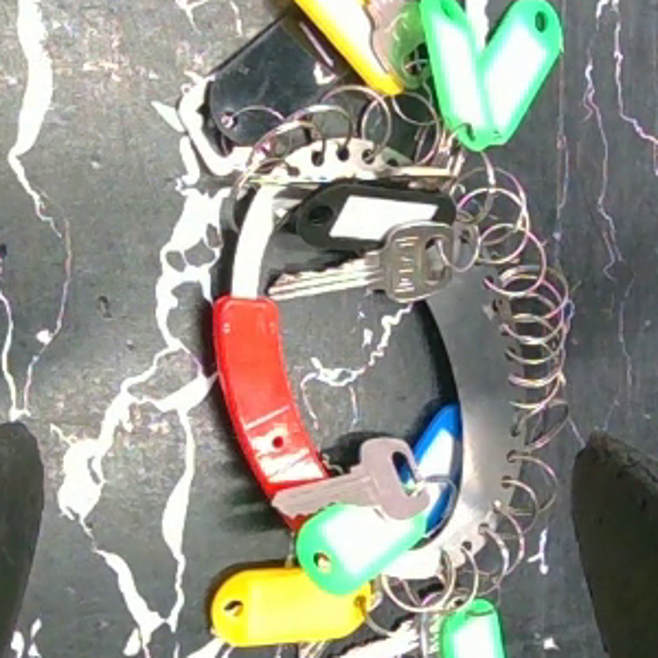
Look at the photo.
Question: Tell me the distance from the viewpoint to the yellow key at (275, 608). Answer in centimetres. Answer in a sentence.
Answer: Relative to the camera, the yellow key at (275, 608) sits at a depth of 26.5cm.

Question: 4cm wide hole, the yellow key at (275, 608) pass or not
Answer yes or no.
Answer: Yes.

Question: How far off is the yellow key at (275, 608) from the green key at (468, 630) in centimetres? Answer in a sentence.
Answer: The distance separating the green key at (468, 630) and the yellow key at (275, 608) is roughly 7.2cm.

